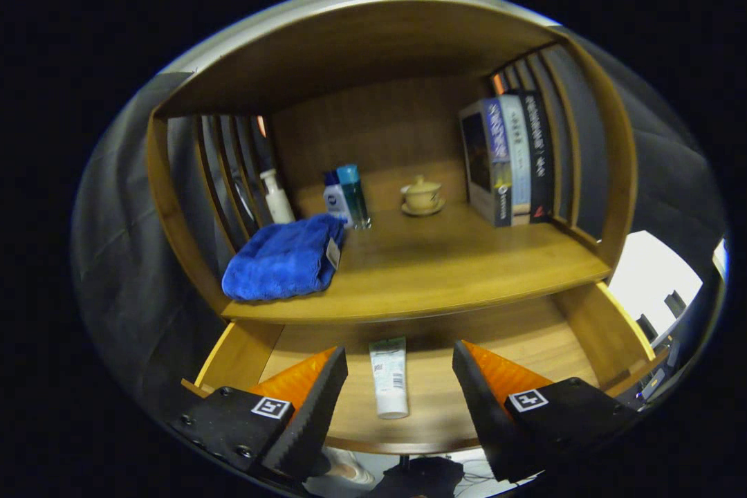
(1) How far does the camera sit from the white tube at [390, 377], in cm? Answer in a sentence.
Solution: The camera is separated from the white tube at [390, 377] by 24.7cm.
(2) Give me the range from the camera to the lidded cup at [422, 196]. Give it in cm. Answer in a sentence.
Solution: Measured from the camera, the lidded cup at [422, 196] is 42.8cm away.
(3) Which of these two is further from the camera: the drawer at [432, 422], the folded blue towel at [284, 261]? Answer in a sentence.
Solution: Of the drawer at [432, 422] and the folded blue towel at [284, 261], the one farther from the camera is the folded blue towel.
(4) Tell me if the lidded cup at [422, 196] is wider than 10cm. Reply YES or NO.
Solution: NO
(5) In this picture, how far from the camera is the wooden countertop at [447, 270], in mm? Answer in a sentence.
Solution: In this image, the depth of the wooden countertop at [447, 270] is roughly 279mm.
